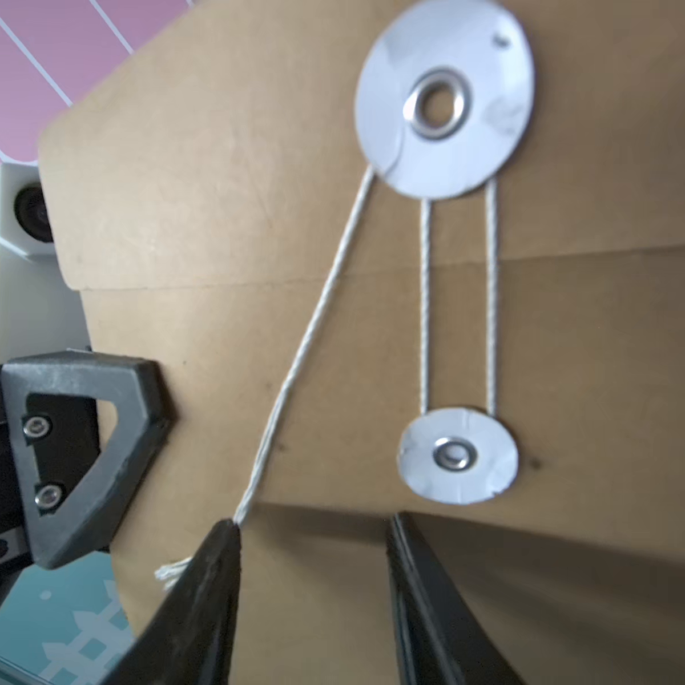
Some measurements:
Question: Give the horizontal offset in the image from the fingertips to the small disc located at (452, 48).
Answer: It comes to 1.8 cm to the right.

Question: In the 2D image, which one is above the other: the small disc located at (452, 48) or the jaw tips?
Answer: The small disc located at (452, 48) appears above the jaw tips in the 2D image.

